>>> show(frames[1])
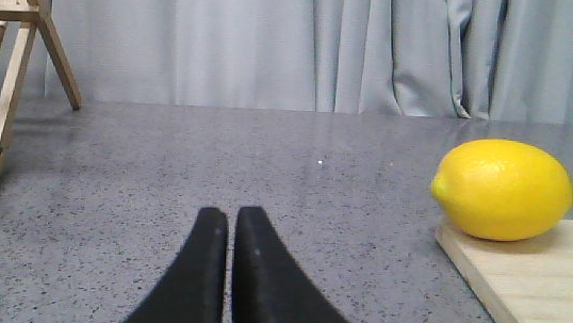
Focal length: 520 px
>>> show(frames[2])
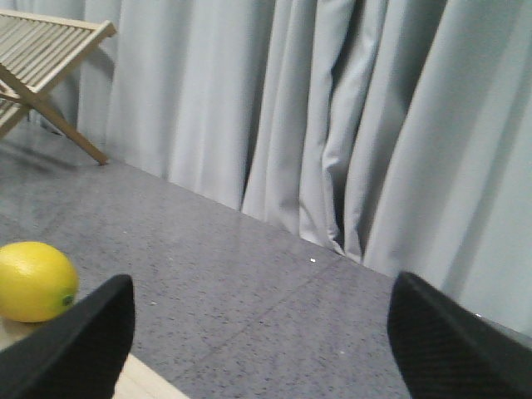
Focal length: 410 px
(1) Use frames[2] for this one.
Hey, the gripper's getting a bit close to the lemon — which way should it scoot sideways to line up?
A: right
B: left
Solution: B
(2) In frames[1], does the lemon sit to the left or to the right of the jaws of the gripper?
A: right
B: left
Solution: A
